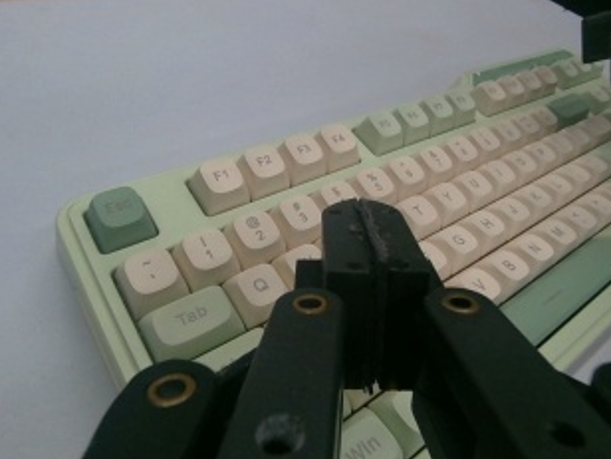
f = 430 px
camera-to-spot at (223, 140) distance (cm) = 23.6
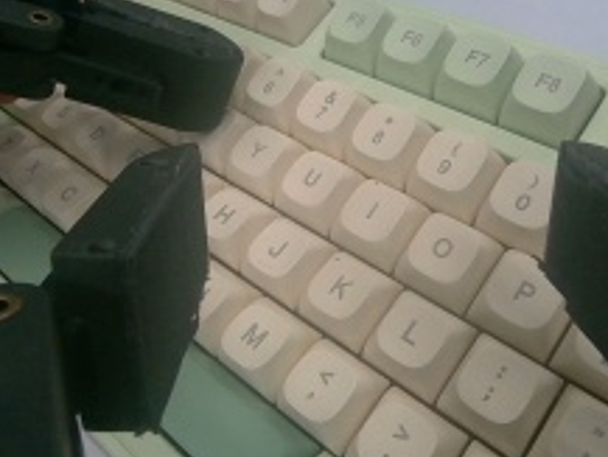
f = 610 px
camera-to-spot at (35, 144) distance (cm) = 19.0
